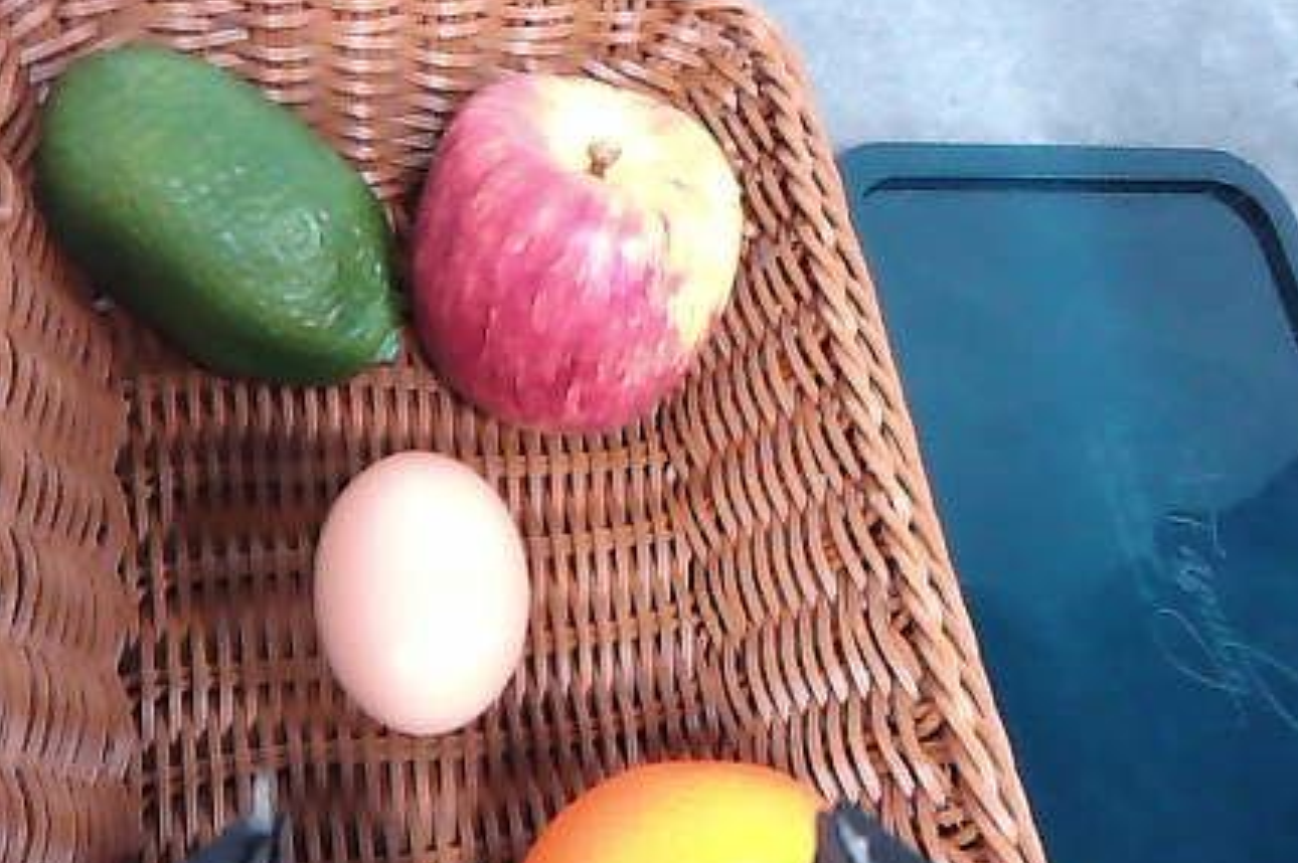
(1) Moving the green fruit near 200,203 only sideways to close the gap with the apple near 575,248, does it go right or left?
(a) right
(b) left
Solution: (a) right
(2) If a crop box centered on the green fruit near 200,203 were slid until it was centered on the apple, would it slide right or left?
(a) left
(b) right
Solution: (b) right
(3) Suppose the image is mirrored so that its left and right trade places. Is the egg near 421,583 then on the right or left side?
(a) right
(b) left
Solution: (a) right
